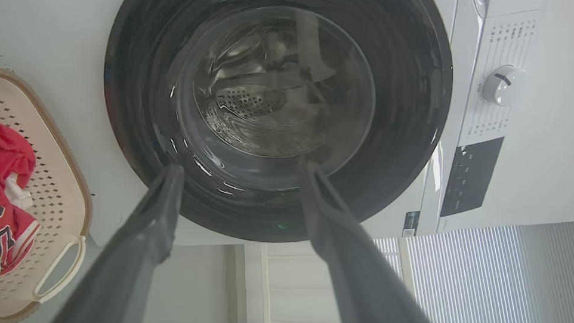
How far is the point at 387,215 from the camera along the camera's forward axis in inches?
22.96

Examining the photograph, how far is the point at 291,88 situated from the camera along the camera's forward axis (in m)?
0.482

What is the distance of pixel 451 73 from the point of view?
0.409 metres

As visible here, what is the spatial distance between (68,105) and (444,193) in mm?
683

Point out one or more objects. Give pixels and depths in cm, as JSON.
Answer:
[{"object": "door", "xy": [410, 95], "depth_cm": 42.2}]

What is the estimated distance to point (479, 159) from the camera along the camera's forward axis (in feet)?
1.764

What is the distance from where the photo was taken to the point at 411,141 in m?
0.452

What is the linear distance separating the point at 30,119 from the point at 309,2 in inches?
17.35

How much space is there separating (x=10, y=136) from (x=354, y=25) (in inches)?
20.87

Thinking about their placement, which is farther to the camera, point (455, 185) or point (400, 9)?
point (455, 185)

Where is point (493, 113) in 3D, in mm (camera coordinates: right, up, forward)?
(329, 77, 493)

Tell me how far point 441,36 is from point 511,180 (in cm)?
35.2

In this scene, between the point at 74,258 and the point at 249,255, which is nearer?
the point at 74,258

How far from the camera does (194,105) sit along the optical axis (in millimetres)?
481

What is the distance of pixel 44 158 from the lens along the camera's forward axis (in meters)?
0.431

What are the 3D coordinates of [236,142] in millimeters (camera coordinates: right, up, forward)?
(-97, 35, 547)

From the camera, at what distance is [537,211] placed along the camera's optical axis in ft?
2.102

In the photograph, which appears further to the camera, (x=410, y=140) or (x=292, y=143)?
(x=292, y=143)
